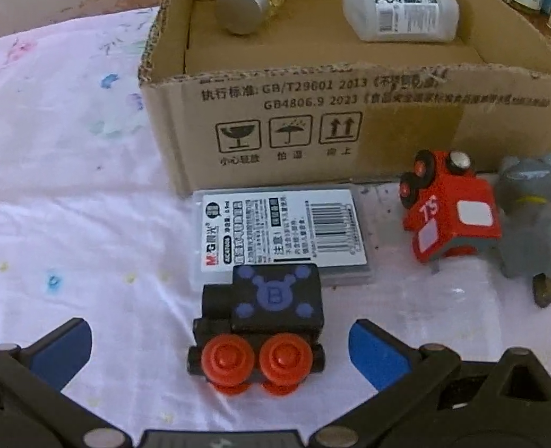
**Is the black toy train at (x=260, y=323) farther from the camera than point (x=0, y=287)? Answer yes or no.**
No.

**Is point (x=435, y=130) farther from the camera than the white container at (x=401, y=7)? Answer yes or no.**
No.

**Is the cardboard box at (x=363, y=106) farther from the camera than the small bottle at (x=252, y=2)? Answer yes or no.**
No.

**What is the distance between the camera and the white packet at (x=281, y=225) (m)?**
Depth: 0.190 meters.

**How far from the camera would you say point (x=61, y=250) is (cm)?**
I'd say 18.8 centimeters.

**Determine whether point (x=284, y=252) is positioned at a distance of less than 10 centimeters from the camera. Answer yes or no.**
No.

